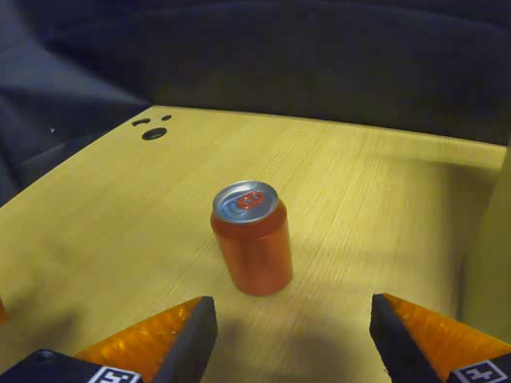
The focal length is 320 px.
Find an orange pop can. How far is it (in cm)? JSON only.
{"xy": [251, 213], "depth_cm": 23.7}
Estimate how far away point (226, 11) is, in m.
0.440
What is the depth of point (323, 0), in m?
0.382
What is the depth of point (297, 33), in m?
0.445
